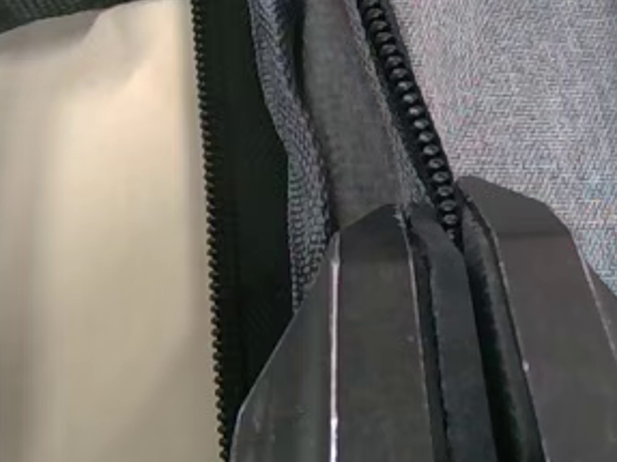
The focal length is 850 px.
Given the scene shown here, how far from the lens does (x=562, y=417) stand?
0.191 feet

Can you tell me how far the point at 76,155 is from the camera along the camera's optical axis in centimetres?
12.0

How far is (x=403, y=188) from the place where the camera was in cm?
9.6

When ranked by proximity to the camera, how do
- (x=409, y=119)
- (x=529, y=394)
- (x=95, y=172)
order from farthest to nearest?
(x=95, y=172)
(x=409, y=119)
(x=529, y=394)

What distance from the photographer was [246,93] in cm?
10.8

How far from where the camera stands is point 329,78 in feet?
0.341

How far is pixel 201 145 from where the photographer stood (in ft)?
0.370

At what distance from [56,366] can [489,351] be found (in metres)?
0.064

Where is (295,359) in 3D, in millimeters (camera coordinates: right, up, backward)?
(-1, -10, -65)

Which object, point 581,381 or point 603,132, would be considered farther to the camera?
point 603,132

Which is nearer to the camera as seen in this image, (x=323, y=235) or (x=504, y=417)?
(x=504, y=417)

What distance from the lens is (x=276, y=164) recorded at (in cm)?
10.5

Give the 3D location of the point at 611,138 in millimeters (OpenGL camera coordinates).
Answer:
(40, 12, -109)

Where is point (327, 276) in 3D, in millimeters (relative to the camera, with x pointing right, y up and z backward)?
(2, -4, -71)

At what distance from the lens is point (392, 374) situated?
6.3 centimetres

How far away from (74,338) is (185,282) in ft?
0.053

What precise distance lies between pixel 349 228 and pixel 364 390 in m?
0.020

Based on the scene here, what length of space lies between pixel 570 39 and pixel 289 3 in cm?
4.0

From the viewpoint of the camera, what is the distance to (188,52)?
0.375 feet

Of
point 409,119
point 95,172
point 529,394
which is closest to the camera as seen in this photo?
point 529,394

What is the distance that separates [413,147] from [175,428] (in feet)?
0.158

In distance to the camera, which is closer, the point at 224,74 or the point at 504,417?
the point at 504,417
